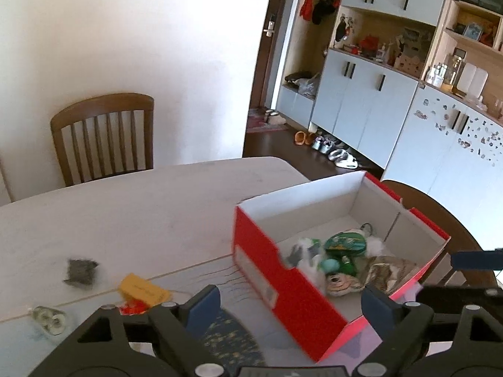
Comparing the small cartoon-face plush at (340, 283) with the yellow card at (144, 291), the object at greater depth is the small cartoon-face plush.
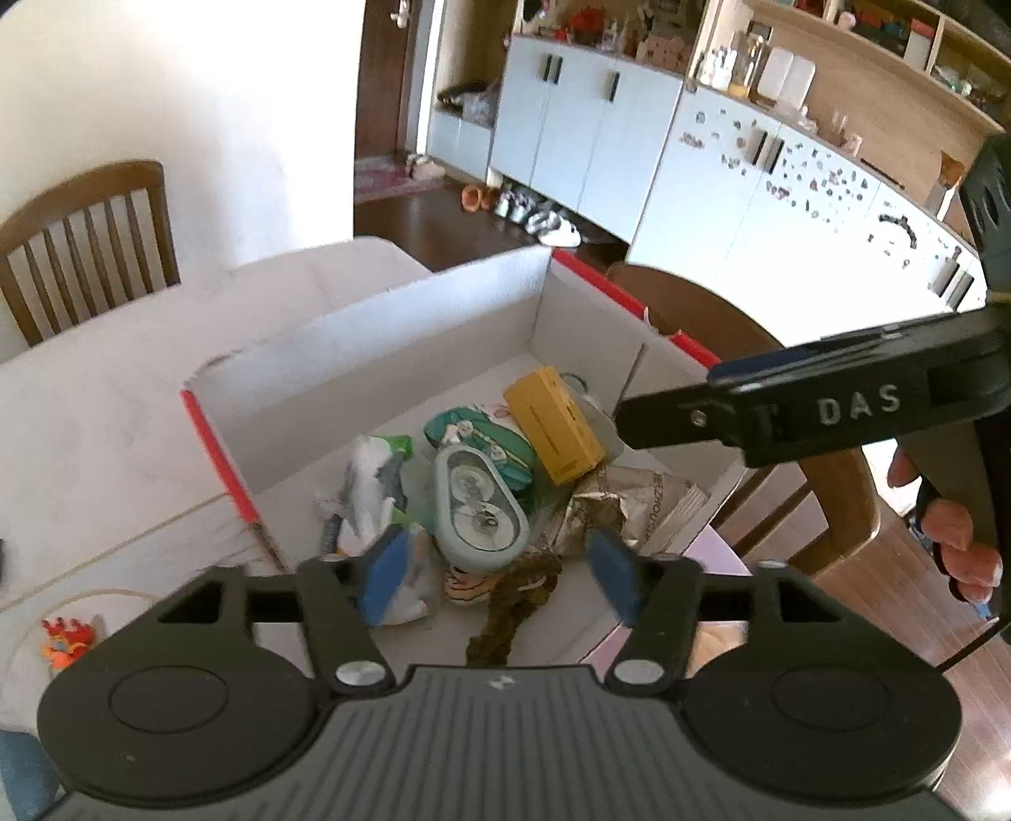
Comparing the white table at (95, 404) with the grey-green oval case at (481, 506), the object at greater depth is the white table.
